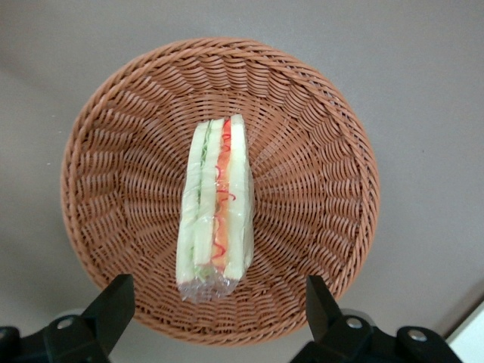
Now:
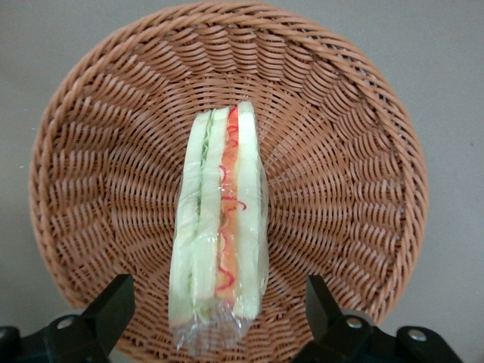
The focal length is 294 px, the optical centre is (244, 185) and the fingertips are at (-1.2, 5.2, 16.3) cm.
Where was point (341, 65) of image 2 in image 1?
[311, 89]
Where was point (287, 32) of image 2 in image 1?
[270, 63]
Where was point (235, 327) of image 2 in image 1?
[225, 285]
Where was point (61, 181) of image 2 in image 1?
[86, 176]
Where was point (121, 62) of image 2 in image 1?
[138, 82]
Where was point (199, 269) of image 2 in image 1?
[199, 243]
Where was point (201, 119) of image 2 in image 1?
[201, 127]
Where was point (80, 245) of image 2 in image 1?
[99, 229]
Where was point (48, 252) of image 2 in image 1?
[74, 234]
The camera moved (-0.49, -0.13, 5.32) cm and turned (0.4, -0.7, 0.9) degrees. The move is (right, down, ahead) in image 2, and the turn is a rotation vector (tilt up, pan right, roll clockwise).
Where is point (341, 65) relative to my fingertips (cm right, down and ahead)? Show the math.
Match in image 1: (311, 89)
Lens distortion: small
Without the rotation = (311, 89) rotated by (-0.4, 0.7, -0.9) degrees = (313, 90)
Parallax in x = 313 − 341 = -28 px
Pixels from centre = 313 − 244 = 69 px
Depth = (focal length × move right − pixels from centre × move ahead) ÷ parallax = (294 × (-0.49) − 69 × 5.32) ÷ (-28) = (-144.06 − 367.08) ÷ (-28) = -511.14 ÷ (-28) = 18.3 cm
Right of the camera = (x − centre x) × depth ÷ focal length = (341 − 244) × 18.3 ÷ 294 = 6.0 cm
Down from the camera = (y − centre y) × depth ÷ focal length = (65 − 185) × 18.3 ÷ 294 = -7.5 cm
From the fingertips = (right, down, depth) − fingertips = (6.0, -7.5, 18.3) − (-1.2, 5.2, 16.3) = (7.2, -12.7, 2.0) cm
Between the fingers? no
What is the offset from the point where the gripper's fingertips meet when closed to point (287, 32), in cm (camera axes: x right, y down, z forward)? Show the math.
Match in image 1: (270, 63)
Lens distortion: small
Without the rotation = (270, 63) rotated by (-0.4, 0.7, -0.9) degrees = (272, 65)
Parallax in y = 65 − 32 = 33 px
Pixels from centre = 65 − 185 = -120 px
Depth = (focal length × move down − pixels from centre × move ahead) ÷ parallax = (294 × (-0.13) − (-120) × 5.32) ÷ 33 = (-38.22 − (-638.4)) ÷ 33 = 600.18 ÷ 33 = 18.2 cm
Right of the camera = (x − centre x) × depth ÷ focal length = (287 − 244) × 18.2 ÷ 294 = 2.7 cm
Down from the camera = (y − centre y) × depth ÷ focal length = (32 − 185) × 18.2 ÷ 294 = -9.5 cm
From the fingertips = (right, down, depth) − fingertips = (2.7, -9.5, 18.2) − (-1.2, 5.2, 16.3) = (3.9, -14.7, 1.9) cm
Between the fingers? no
